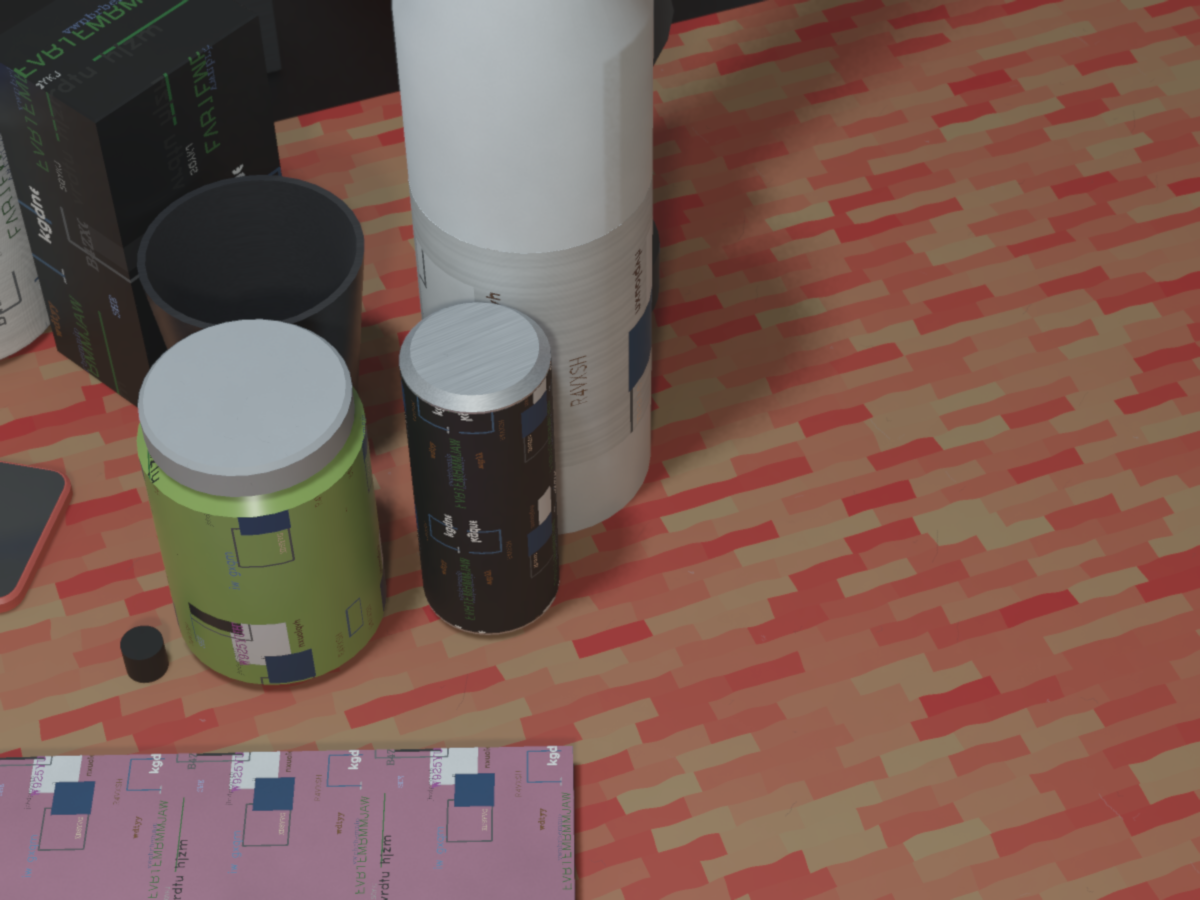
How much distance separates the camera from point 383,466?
0.976m

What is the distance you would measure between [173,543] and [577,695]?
16.2cm

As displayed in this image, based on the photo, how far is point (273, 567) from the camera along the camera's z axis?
0.845m

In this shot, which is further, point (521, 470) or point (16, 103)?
point (16, 103)

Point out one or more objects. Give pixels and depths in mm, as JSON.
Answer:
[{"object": "can", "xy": [482, 465], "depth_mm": 840}, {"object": "cap", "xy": [144, 654], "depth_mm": 895}]

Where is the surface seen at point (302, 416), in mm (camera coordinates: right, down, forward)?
(-103, -12, 827)

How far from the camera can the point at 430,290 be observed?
34.55 inches

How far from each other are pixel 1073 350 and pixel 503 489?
292mm

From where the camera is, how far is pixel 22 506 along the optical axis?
0.953m

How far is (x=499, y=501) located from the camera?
2.808 feet

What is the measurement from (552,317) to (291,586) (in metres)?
0.134

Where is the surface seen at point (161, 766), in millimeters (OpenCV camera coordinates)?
(-158, 114, 865)

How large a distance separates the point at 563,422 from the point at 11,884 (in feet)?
0.852

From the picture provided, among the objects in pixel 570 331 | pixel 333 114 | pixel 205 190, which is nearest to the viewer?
pixel 570 331

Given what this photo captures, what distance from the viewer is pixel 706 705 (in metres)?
0.895

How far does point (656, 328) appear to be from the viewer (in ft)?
3.367

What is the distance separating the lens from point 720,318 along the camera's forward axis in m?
1.030
